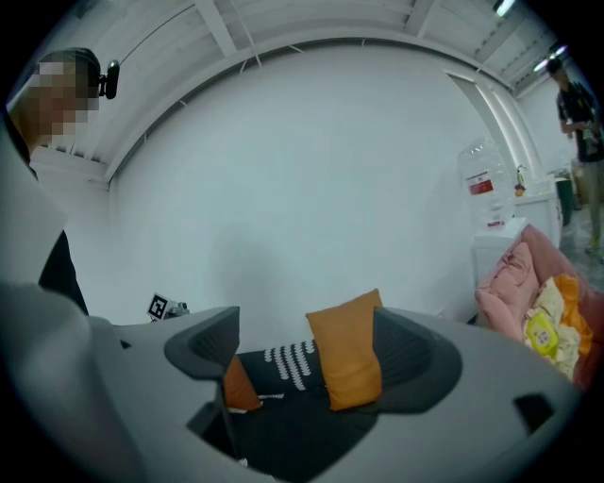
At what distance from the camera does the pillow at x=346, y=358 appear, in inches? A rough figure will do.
Looks like 20 inches.
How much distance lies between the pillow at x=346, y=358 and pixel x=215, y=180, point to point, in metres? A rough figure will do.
About 1.17 metres, straight-line.
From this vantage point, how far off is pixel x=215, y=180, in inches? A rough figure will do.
About 29 inches from the camera.
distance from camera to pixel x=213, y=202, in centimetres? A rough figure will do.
Roughly 75 centimetres.
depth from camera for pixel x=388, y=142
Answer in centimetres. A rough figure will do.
The camera is 65 centimetres from pixel x=388, y=142.
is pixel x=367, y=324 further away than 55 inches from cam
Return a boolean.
false
